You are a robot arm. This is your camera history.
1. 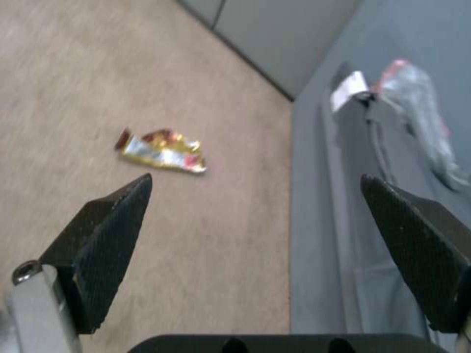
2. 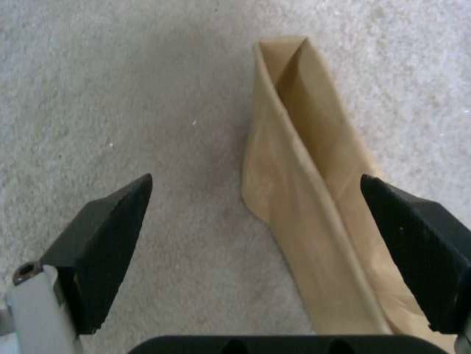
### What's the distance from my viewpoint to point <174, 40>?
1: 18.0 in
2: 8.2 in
2

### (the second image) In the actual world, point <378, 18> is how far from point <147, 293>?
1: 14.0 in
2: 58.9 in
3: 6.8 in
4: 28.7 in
1

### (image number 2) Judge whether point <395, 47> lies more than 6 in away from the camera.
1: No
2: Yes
2

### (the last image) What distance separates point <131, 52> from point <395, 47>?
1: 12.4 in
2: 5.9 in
1

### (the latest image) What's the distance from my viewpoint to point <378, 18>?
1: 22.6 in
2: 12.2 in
2

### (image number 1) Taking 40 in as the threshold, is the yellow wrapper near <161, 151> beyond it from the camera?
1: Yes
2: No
2

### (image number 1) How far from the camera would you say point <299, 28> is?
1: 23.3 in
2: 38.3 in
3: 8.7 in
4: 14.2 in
2

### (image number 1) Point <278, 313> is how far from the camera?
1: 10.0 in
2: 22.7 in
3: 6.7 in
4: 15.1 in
2

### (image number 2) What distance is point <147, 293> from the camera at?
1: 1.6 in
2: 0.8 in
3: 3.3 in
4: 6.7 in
4

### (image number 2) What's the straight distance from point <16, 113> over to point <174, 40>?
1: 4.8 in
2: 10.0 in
1

